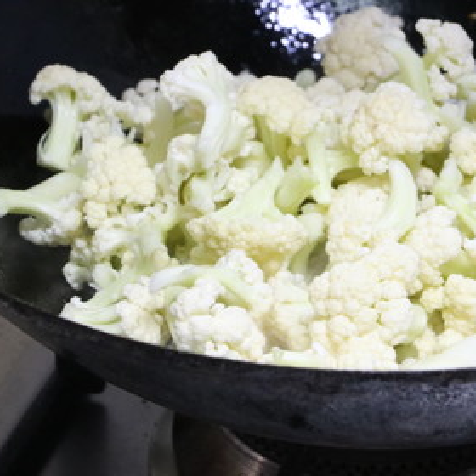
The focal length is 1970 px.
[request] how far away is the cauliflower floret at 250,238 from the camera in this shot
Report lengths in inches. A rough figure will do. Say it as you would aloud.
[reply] twenty-five inches
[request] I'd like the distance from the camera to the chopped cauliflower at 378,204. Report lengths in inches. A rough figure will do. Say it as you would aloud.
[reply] twenty-six inches
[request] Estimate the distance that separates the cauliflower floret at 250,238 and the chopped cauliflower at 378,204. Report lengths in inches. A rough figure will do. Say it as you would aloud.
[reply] two inches
